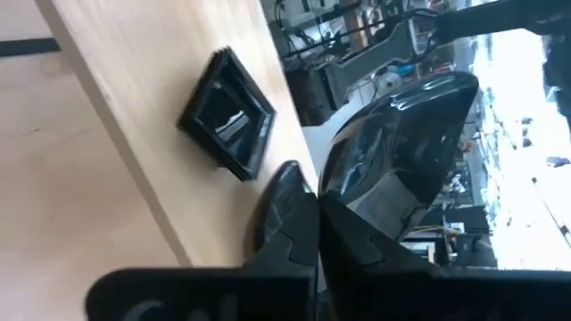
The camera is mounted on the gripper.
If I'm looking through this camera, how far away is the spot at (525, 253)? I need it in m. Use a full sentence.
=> As far as I can tell, the spot at (525, 253) is 3.48 metres from the camera.
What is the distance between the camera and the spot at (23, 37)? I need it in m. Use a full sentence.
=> The spot at (23, 37) appears at a camera distance of 0.23 metres.
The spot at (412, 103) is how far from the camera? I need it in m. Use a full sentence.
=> The scene depth at the spot at (412, 103) is 0.12 metres.
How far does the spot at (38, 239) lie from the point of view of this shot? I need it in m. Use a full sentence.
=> The distance between the camera and the spot at (38, 239) comes out to 0.22 metres.
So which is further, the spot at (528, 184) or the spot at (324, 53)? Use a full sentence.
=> Ranking the spot at (528, 184) and the spot at (324, 53) by depth, the farther comes out as the spot at (528, 184).
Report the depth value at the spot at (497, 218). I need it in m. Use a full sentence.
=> The spot at (497, 218) lies at roughly 3.83 metres from the camera.
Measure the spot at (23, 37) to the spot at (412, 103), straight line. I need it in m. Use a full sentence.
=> The spot at (23, 37) and the spot at (412, 103) are 0.29 metres apart.
